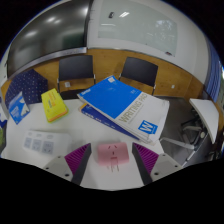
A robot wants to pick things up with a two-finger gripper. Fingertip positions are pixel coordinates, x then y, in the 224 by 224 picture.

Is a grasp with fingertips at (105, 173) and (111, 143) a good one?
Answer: Yes

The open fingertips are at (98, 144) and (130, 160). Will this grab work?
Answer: Yes

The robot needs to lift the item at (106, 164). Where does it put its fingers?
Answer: [[94, 151], [130, 160]]

